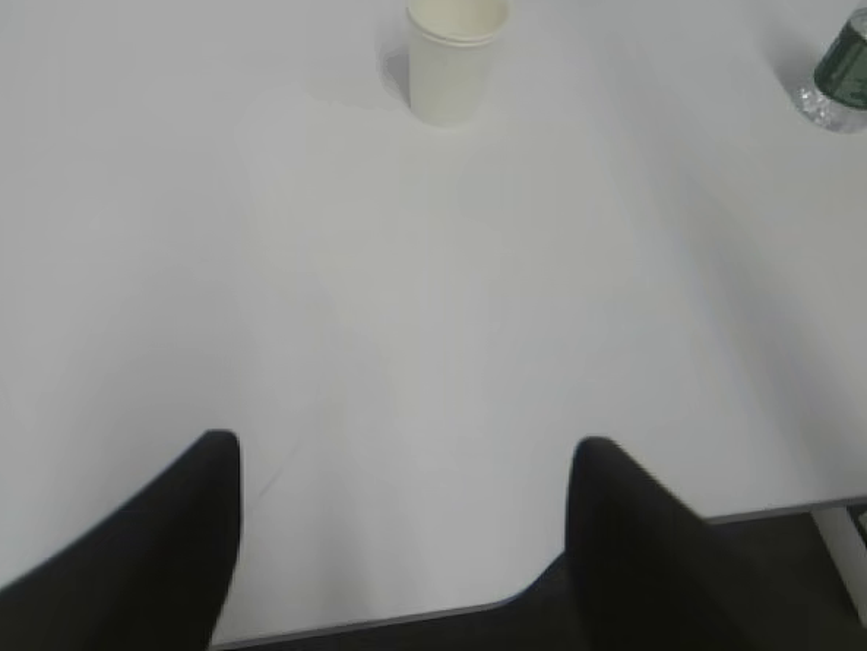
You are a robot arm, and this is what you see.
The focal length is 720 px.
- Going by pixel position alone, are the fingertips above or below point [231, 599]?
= Above.
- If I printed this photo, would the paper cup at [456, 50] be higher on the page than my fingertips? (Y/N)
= Y.
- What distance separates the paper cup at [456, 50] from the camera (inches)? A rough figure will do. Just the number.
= 19
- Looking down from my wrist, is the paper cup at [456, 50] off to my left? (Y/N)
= N.
